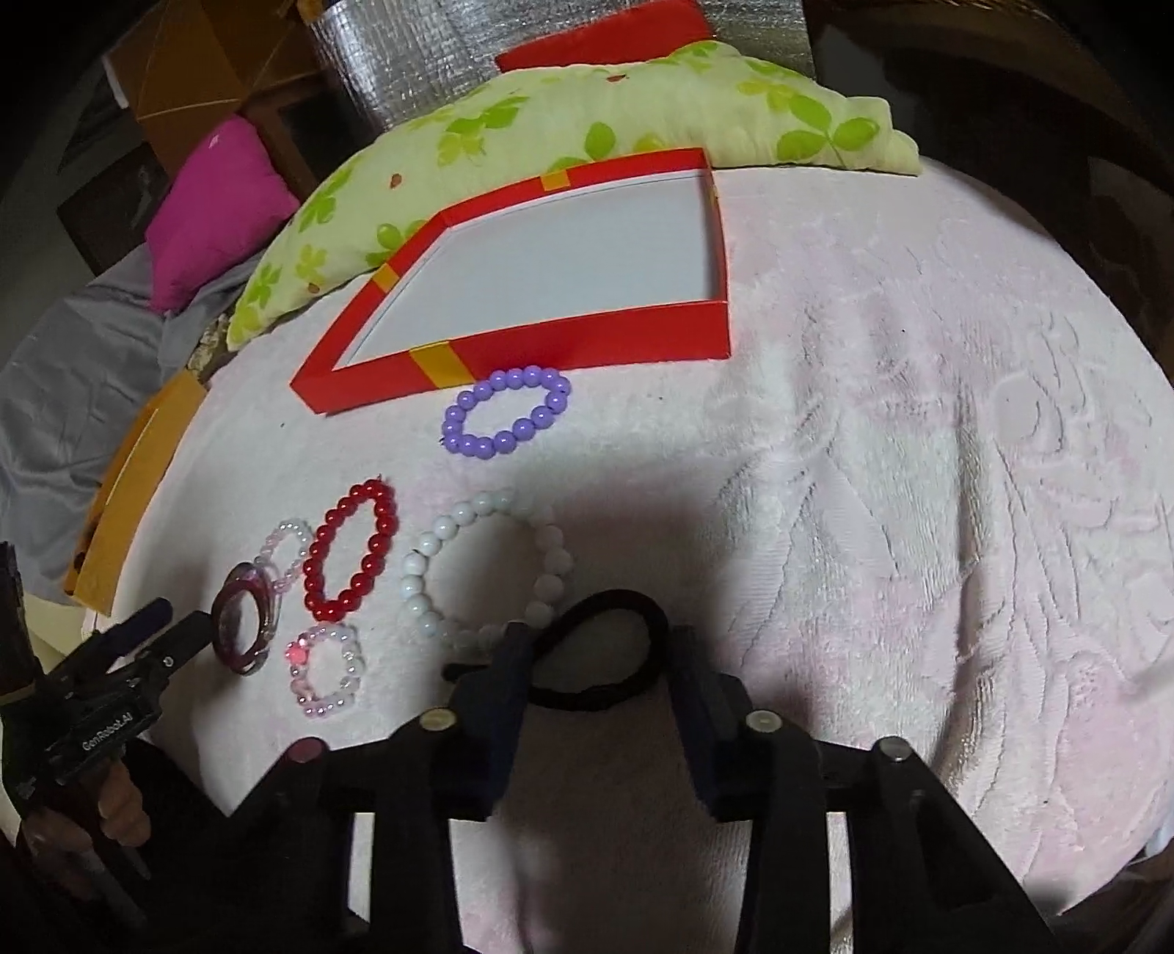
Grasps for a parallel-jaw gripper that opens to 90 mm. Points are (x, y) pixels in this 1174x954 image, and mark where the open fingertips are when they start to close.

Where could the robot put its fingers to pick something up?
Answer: [[298, 587], [411, 503]]

